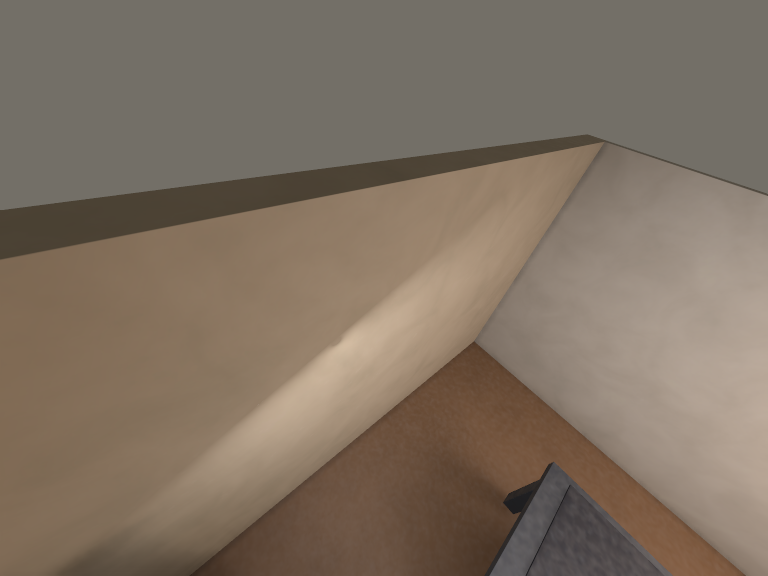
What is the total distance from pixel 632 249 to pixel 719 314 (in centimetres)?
63.6

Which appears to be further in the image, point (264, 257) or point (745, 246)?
point (745, 246)

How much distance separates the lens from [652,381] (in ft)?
7.347

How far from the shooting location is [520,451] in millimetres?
2653

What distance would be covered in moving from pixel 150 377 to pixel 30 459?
25.4cm

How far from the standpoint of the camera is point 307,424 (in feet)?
4.922

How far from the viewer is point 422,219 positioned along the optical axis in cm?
100.8

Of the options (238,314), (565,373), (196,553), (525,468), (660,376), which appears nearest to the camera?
(238,314)

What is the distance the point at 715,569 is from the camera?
7.324 ft

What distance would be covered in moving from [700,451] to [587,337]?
3.644 ft

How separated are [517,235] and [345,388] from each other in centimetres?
153.8

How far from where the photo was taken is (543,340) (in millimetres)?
2829

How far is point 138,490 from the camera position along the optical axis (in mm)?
883

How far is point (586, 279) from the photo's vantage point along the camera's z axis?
7.657ft

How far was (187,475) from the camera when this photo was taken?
3.344ft

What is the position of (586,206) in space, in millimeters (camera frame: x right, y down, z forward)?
(1588, -639, 2152)

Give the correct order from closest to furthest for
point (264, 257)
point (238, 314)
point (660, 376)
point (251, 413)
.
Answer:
1. point (264, 257)
2. point (238, 314)
3. point (251, 413)
4. point (660, 376)

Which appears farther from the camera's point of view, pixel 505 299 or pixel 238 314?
pixel 505 299

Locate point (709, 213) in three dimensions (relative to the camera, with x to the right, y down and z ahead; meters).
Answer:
(2.013, -0.461, 1.697)

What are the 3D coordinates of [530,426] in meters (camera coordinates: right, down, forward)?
(1.522, 1.439, 2.852)

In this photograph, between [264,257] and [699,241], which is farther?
[699,241]

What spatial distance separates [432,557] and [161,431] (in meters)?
2.213

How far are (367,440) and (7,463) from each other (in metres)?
2.288
